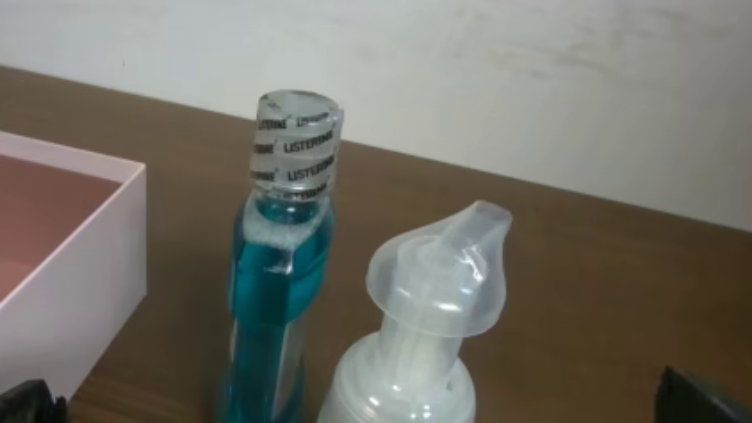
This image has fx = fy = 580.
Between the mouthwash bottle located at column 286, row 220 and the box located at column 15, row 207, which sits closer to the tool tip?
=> The mouthwash bottle
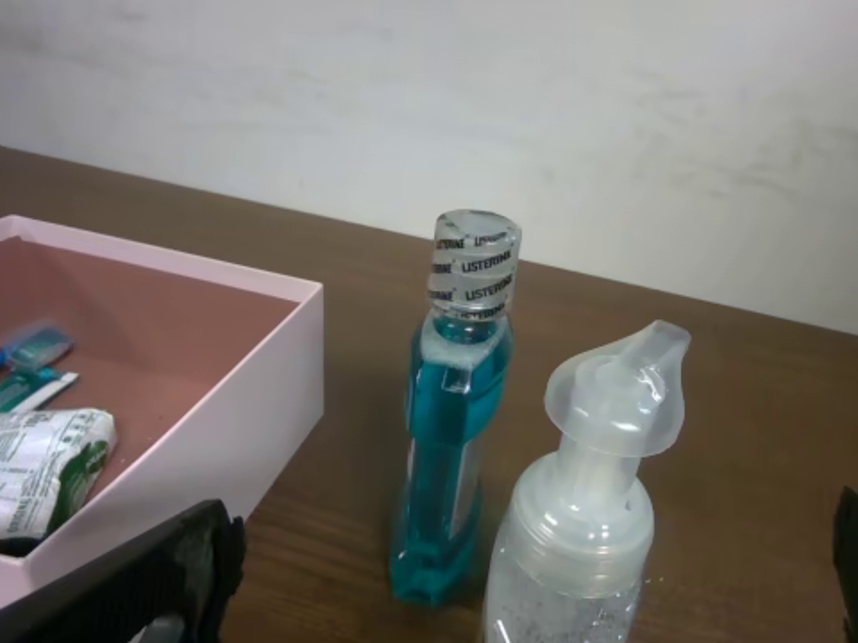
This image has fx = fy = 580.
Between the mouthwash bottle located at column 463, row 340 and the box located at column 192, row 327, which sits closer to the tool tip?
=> The mouthwash bottle
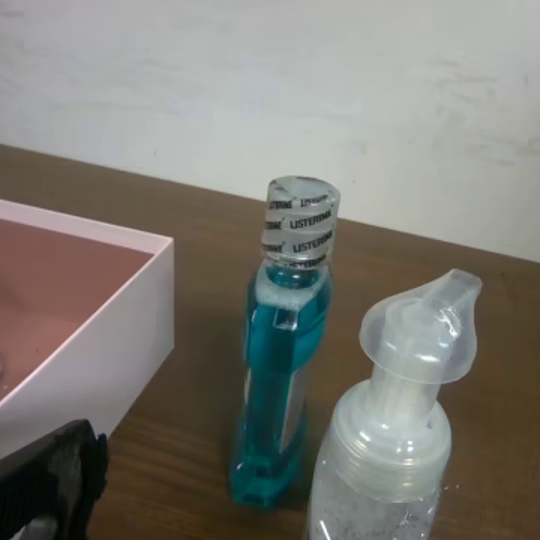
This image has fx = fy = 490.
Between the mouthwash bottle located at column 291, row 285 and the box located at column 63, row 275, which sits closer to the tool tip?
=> The mouthwash bottle
